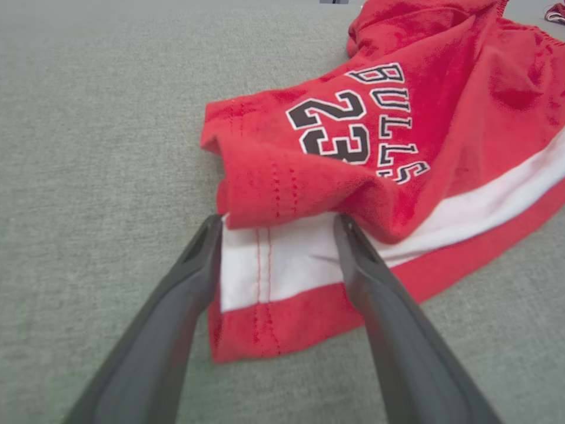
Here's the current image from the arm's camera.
Operator: Where along the depth axis is the spot at column 226, row 298, counting from the camera (millimetres)? Return JSON.
Robot: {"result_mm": 98}
Operator: Less than 50mm between the lens and the spot at column 188, row 310? Return JSON.
Robot: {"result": false}
Operator: Which of the two, the spot at column 563, row 118 or the spot at column 47, row 178, is further from the camera? Return JSON.
Robot: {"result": "spot at column 563, row 118"}
Operator: Where along the depth axis is the spot at column 265, row 95, counting from the camera (millimetres)? Return JSON.
Robot: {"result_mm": 145}
Operator: Guess how far the spot at column 398, row 80 is from the lens. I need it in millimetres. Return JSON.
Robot: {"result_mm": 133}
Operator: What's the 3D distance the spot at column 229, row 34 to the spot at column 47, row 178 (millimetres)? Return JSON.
Robot: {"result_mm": 172}
